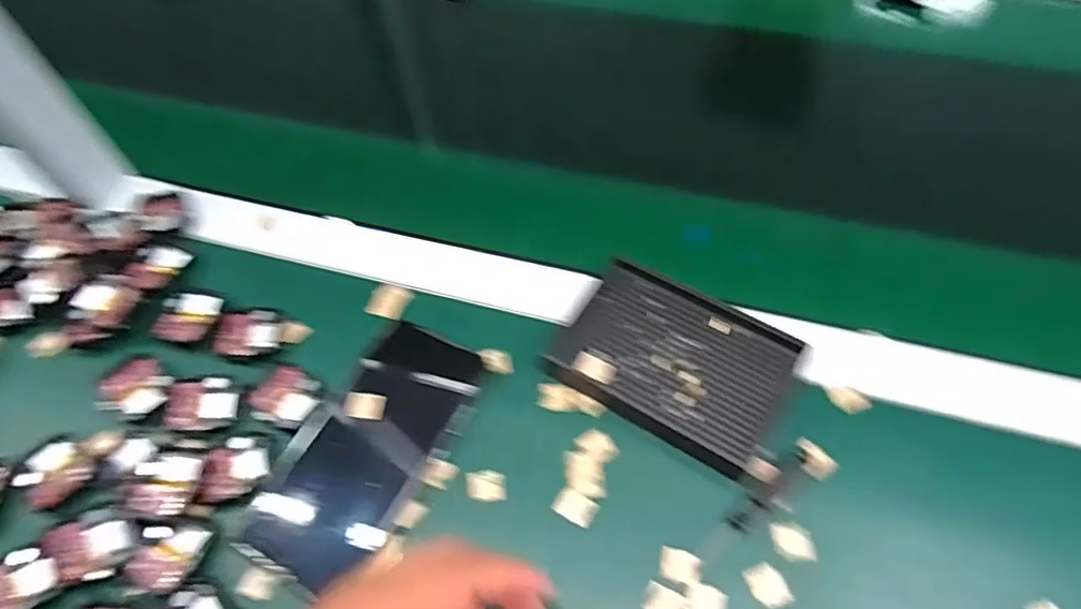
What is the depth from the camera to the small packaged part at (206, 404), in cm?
40.8
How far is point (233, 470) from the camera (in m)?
0.379
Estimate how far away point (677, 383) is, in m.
0.386
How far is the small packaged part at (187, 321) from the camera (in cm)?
44.1
